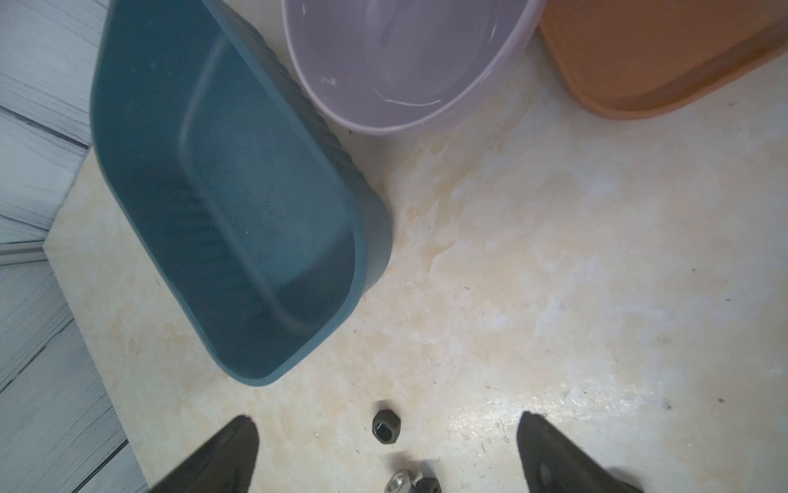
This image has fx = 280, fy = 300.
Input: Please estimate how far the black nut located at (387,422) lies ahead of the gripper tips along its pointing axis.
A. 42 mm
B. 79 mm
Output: B
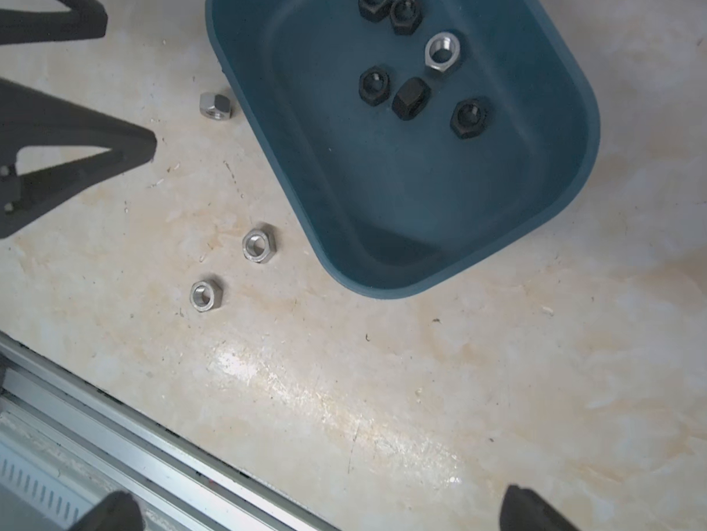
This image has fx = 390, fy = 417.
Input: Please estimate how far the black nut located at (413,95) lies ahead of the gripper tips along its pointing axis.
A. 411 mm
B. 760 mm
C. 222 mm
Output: C
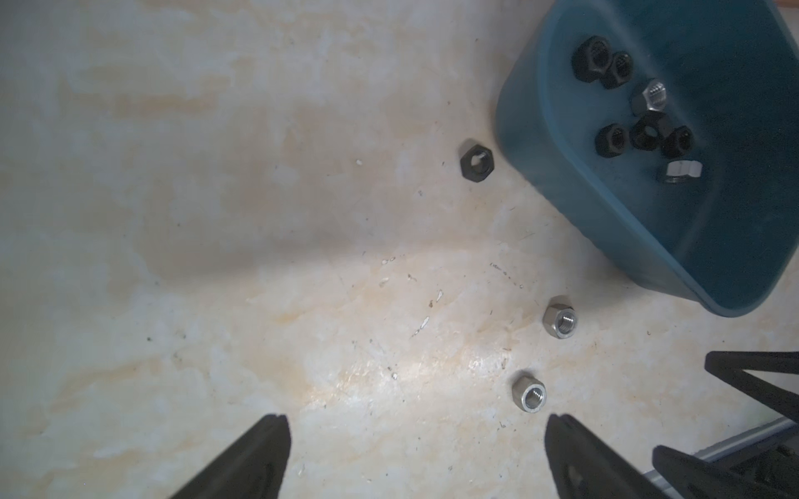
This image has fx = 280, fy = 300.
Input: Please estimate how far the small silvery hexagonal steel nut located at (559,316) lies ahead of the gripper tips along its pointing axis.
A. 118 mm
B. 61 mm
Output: A
